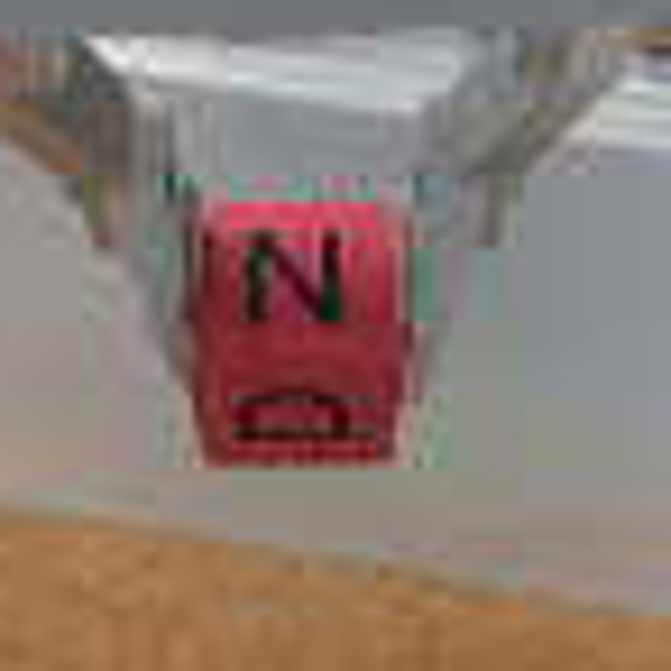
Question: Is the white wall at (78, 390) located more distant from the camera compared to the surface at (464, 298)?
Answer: Yes

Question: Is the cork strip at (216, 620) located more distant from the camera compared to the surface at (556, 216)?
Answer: Yes

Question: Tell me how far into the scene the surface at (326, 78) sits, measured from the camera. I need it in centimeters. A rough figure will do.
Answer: ~31cm

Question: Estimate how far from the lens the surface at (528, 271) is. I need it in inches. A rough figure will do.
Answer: ~13in

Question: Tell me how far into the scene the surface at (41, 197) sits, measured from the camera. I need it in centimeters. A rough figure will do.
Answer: ~34cm

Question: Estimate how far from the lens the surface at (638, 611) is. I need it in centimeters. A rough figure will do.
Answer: ~44cm

